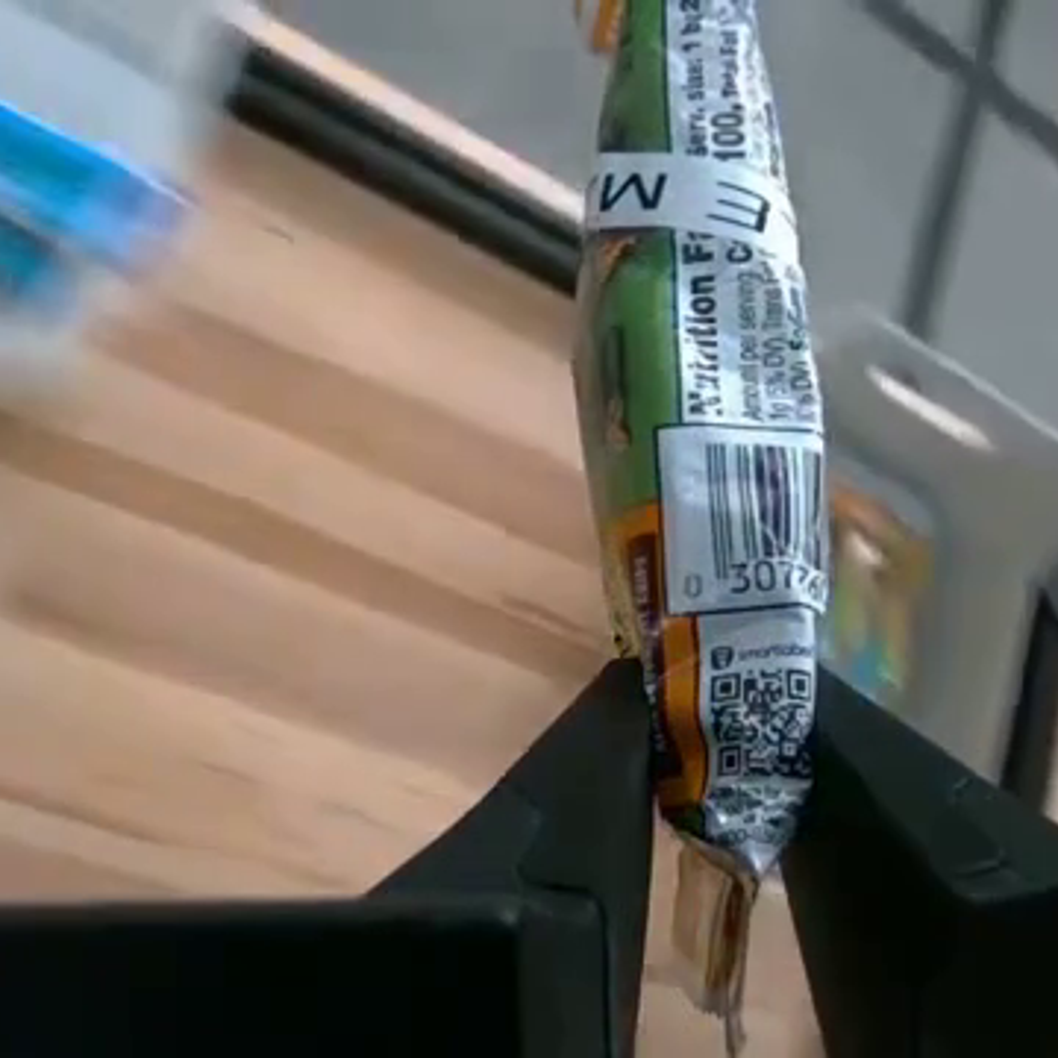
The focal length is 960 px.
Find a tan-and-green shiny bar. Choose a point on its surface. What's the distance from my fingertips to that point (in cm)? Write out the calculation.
Where the fingertips would meet: at (707, 692), depth ≈ 10.9 cm
Tan-and-green shiny bar: at (706, 412), depth ≈ 9.2 cm
Forward = object depth - fingertip depth = 9.2 - 10.9 = -1.7 cm
Right of the fingertips ≈ -0.2 cm
Down from the fingertips ≈ -3.0 cm
Straight-line distance = √(forward² + right² + down²) = √((-1.7)² + (-0.2)² + (-3.0)²) = 3.5 cm
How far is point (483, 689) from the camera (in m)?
0.325
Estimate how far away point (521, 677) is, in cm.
33.2
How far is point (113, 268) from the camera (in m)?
0.260
